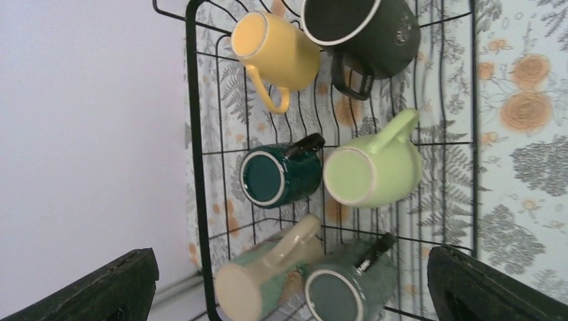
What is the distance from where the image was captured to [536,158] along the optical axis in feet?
0.956

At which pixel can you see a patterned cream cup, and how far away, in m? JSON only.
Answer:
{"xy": [268, 277], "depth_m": 0.330}

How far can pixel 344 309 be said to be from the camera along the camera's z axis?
313 mm

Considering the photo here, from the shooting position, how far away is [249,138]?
52.7cm

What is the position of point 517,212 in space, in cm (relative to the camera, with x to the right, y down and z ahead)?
(24.6, 5.6, 30.4)

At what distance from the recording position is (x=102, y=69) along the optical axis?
49.9cm

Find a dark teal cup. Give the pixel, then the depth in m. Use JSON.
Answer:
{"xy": [278, 174], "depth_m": 0.356}

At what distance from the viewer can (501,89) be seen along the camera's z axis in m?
0.303

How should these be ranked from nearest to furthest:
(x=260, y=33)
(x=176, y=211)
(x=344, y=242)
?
(x=260, y=33) < (x=344, y=242) < (x=176, y=211)

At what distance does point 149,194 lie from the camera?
23.36 inches

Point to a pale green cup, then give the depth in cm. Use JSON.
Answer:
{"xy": [375, 171], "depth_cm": 26.7}

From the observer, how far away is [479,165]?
12.61 inches

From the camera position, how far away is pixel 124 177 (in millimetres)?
548

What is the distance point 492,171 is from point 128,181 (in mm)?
581

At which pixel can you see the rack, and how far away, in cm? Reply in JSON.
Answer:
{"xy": [194, 134], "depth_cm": 37.6}

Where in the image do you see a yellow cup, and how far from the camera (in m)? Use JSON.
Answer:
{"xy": [278, 50], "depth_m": 0.332}

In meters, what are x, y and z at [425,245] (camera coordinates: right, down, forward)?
(0.176, 0.108, 0.362)

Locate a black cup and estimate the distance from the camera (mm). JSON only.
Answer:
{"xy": [366, 27], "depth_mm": 240}

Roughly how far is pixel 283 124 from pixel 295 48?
0.498ft

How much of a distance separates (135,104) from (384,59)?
1.530 feet

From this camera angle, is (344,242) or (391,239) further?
(344,242)

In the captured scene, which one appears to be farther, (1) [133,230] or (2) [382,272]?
(1) [133,230]
